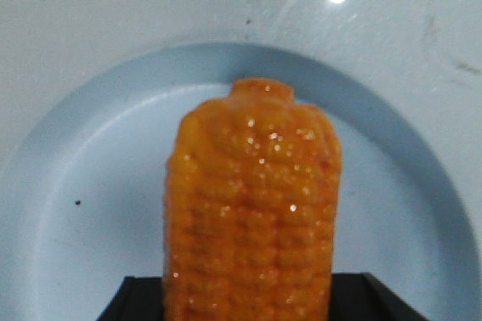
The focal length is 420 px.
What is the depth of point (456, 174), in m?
0.17
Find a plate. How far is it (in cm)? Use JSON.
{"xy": [72, 221], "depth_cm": 16.9}
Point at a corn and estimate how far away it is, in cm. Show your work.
Pixel: (254, 166)
Endpoints: (166, 240), (332, 244)
Size in pixels = sqrt((332 - 166)^2 + (244 - 240)^2) = 166 px
Physical size ≈ 3.7 cm
Depth = focal length * physical size / size in pixels = 420 * 3.7 / 166 = 9.4 cm
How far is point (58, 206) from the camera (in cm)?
16.9
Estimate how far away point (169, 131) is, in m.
0.17
